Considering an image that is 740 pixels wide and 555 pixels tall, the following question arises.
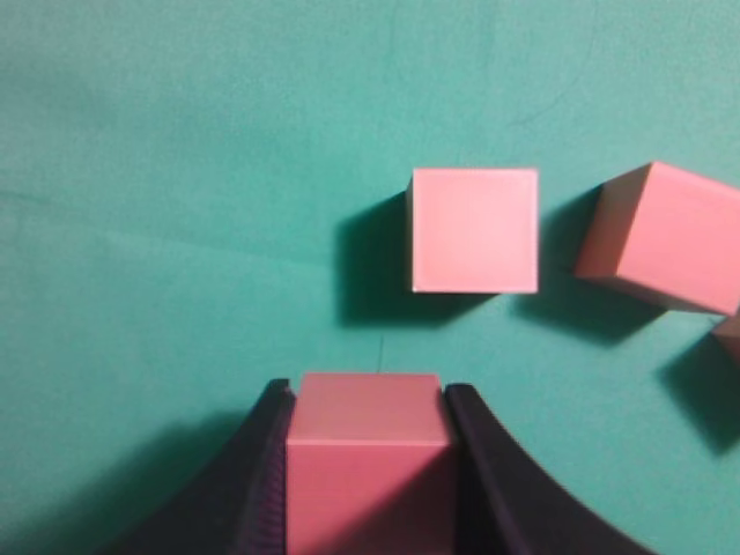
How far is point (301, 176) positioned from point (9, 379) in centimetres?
10.5

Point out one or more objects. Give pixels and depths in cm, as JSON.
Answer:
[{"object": "held cube", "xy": [367, 463], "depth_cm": 9.7}]

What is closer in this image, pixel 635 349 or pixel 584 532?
pixel 584 532

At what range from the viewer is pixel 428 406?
4.41 inches

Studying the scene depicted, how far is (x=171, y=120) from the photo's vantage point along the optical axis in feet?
0.56

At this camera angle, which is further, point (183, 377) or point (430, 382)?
point (183, 377)

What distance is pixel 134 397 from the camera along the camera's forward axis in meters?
0.17

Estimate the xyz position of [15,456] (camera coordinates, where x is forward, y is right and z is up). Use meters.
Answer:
(0.168, -0.105, -0.059)

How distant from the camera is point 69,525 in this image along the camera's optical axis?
0.549 feet

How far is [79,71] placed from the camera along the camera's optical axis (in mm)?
170

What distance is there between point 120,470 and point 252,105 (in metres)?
0.11

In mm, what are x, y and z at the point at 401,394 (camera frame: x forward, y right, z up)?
(118, 6, -29)

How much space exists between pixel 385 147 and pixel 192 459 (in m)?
0.11

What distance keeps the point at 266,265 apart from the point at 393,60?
2.82 inches

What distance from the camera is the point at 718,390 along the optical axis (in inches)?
6.56

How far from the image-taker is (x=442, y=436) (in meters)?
0.10

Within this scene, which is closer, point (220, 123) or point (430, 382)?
point (430, 382)

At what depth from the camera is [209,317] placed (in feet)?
0.55
